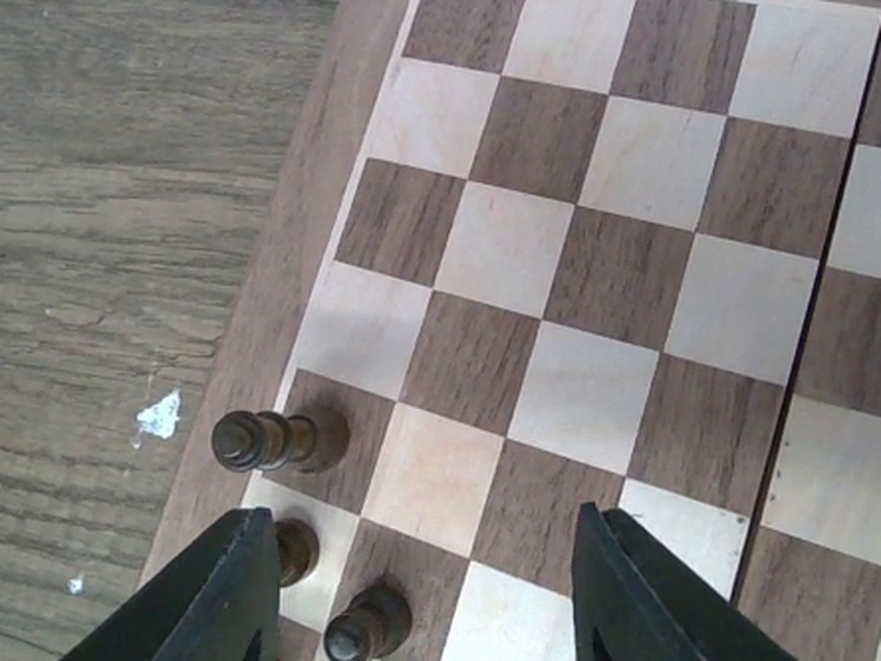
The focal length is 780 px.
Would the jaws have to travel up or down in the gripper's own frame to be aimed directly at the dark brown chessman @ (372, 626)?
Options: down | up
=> down
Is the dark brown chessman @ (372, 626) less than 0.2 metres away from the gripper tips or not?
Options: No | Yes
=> Yes
